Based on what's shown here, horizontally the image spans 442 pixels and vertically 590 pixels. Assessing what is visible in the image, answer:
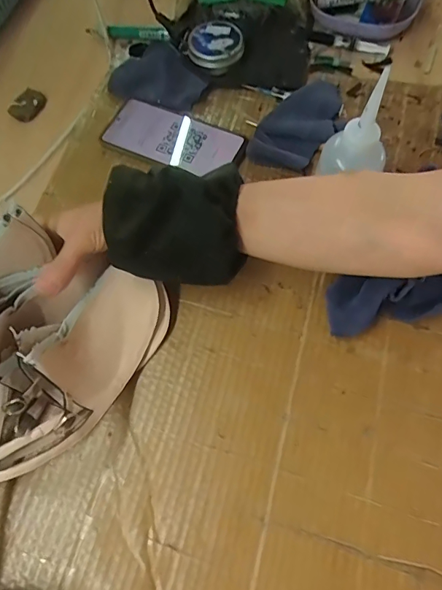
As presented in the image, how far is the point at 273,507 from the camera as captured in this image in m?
0.355

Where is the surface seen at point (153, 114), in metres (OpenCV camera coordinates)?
(-0.082, -0.219, 0.521)

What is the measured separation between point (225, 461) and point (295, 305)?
15.9cm

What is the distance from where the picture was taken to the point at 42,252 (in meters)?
0.373

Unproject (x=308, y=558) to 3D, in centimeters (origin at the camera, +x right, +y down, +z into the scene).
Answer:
(7.0, 20.8, 34.0)

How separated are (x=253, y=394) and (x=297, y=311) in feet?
0.305

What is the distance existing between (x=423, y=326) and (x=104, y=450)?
0.317m

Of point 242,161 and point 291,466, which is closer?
point 291,466

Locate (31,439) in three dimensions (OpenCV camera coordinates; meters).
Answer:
(-0.152, 0.117, 0.345)

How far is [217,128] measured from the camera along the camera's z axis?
509 millimetres

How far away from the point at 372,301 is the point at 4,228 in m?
0.315

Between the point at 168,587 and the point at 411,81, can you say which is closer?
the point at 168,587

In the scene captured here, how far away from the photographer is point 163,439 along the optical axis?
1.250ft

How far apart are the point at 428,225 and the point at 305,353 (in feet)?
0.542

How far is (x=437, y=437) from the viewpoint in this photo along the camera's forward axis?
372mm

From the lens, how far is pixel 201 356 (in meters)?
0.410

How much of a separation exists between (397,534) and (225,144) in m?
0.424

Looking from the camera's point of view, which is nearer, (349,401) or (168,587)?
(168,587)

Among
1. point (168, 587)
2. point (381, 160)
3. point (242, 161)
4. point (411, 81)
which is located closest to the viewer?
point (168, 587)

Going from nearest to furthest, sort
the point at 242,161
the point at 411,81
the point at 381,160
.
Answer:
the point at 381,160 < the point at 242,161 < the point at 411,81

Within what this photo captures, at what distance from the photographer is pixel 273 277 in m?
0.436

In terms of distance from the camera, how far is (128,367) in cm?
39.3

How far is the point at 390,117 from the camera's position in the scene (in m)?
0.517
